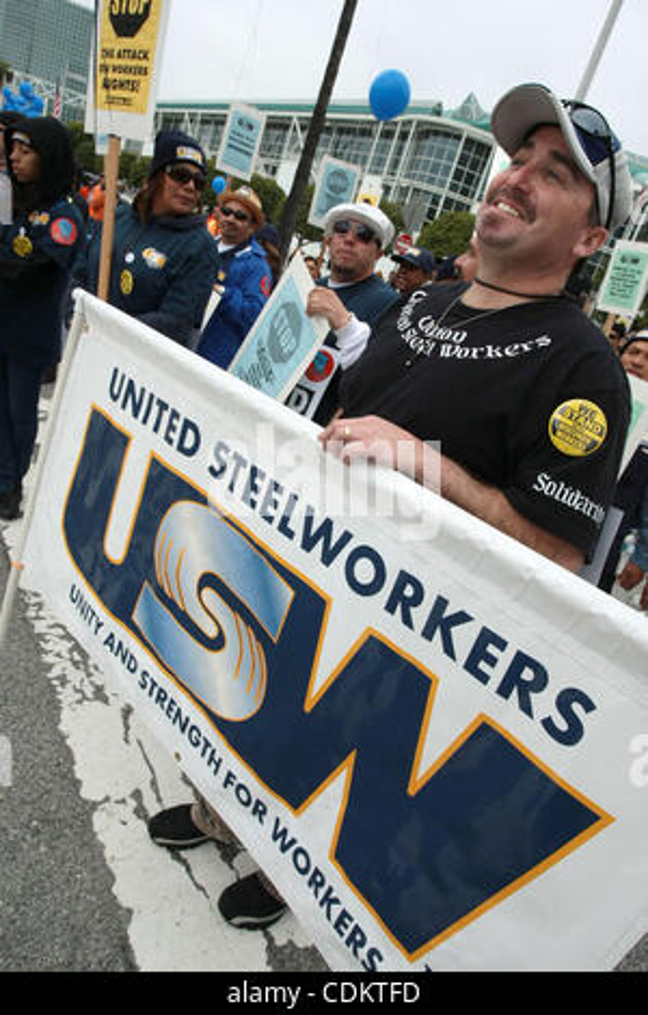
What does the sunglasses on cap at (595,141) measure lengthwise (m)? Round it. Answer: 0.2 m
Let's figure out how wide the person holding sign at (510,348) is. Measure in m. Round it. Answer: 0.4 m
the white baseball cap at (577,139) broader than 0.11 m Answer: yes
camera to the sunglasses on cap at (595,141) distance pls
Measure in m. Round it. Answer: 1.2 m
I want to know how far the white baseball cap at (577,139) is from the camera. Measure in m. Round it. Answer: 1.2 m
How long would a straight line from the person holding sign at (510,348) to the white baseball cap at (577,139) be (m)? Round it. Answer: 0.4 m
